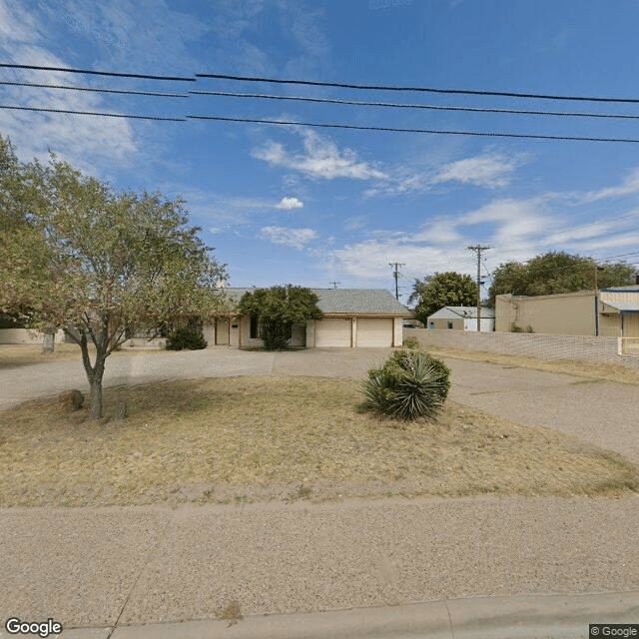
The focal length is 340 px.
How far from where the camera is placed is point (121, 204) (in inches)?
219

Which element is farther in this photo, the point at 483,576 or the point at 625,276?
the point at 625,276

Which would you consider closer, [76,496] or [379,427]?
[76,496]

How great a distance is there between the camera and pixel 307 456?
15.0 ft

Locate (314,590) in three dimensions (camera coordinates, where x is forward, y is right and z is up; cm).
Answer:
(233, -4, -185)

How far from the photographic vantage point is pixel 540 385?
33.2ft

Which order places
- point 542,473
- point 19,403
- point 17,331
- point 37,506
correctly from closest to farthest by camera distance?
point 37,506
point 542,473
point 19,403
point 17,331

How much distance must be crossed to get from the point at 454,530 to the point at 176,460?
340 cm

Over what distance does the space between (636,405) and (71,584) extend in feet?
34.0

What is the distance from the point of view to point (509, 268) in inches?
1742

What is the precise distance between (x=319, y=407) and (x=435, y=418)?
91.6 inches

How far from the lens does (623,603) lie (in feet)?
7.42

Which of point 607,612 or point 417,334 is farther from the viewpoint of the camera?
point 417,334

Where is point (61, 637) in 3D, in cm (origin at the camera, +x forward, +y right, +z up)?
(202, -153, -188)

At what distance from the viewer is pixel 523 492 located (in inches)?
144

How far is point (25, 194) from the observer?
18.8ft

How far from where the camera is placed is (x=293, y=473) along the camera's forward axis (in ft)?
13.5

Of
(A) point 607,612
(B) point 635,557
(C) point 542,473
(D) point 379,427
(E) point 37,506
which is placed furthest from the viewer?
(D) point 379,427

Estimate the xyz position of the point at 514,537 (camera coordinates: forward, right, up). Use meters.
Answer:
(2.89, 1.65, -1.85)

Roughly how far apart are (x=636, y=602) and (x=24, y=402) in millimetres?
10389

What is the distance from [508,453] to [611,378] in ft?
31.6

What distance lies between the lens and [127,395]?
8.48 meters

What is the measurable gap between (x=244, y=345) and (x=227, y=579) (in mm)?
20375
